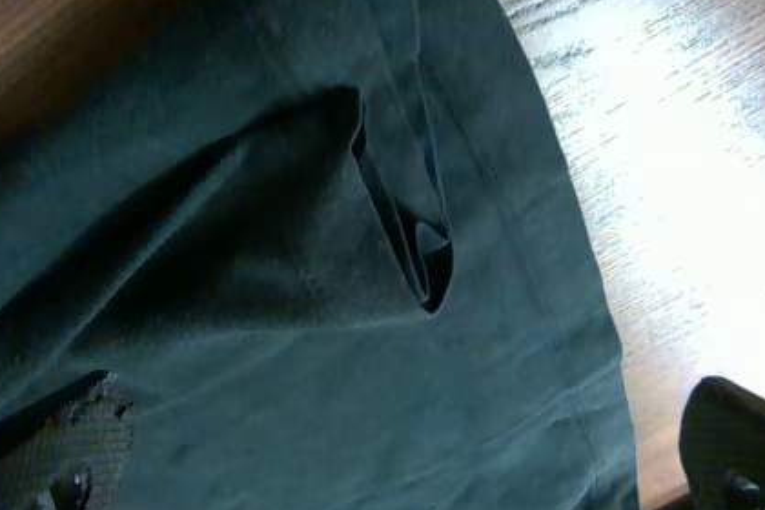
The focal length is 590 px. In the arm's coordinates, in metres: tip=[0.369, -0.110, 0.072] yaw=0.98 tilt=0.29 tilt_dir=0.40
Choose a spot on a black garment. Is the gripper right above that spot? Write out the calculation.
Black garment: pixel (283, 241)
Spot straight below the gripper: (336, 169)
Error right in the picture ≈ -0.015 m
Error up in the picture ≈ -0.020 m
Picture right, in the arm's axes = (cos(yaw), sin(yaw)) = (cos(0.98), sin(0.98)) = (0.557, 0.830)
Picture up, in the arm's axes = (-sin(yaw), cos(yaw)) = (-0.830, 0.557)
Move = error right × picture right + error up × picture up = -0.015 × (0.557, 0.830) + (-0.020) × (-0.830, 0.557) = (0.008, -0.024) m
Goal = tip + move = (0.369, -0.110) + (0.008, -0.024) = (0.377, -0.134) m
Length of the move = √(0.008² + (-0.024)²) = 0.025 m
Lined up (within 0.02 m)? 0.025 ≥ 0.02, so no
